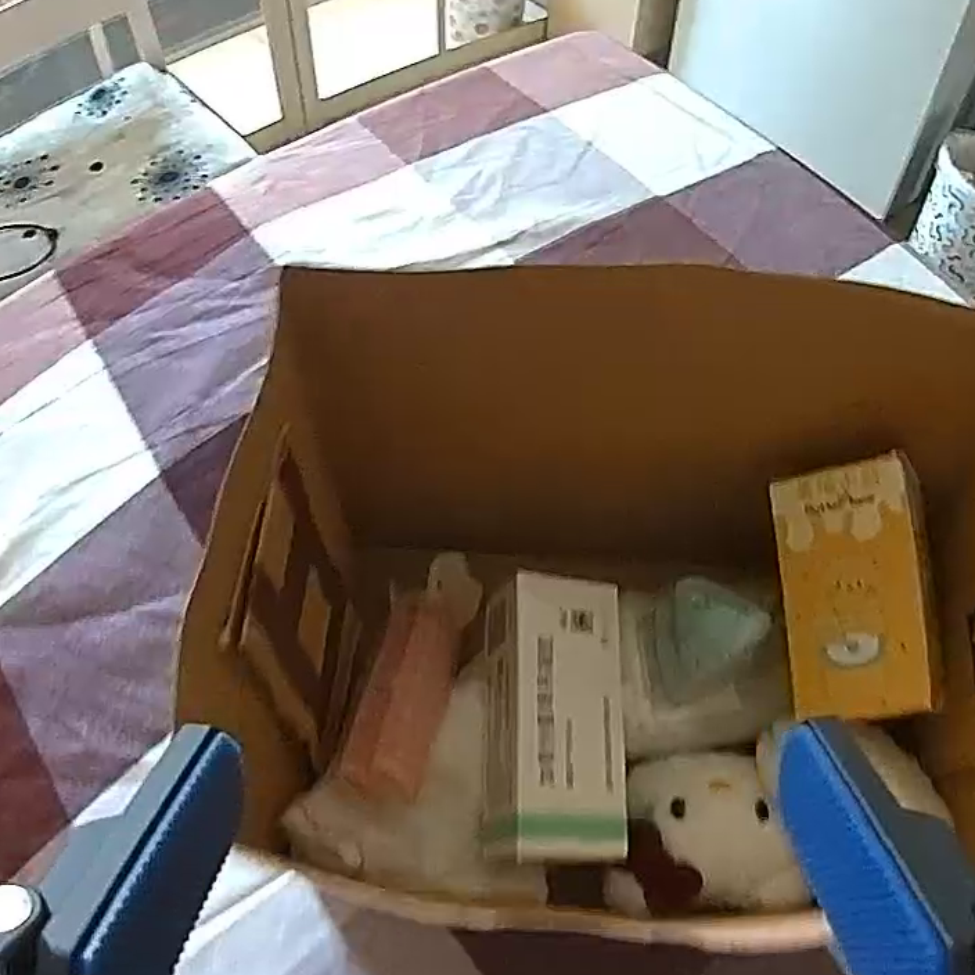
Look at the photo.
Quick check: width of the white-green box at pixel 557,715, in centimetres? 4
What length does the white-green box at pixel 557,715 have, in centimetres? 9
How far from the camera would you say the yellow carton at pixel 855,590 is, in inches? 10
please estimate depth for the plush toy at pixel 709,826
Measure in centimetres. 25
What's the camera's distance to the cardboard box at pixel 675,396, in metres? 0.25
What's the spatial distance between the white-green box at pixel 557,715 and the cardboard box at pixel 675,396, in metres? 0.10
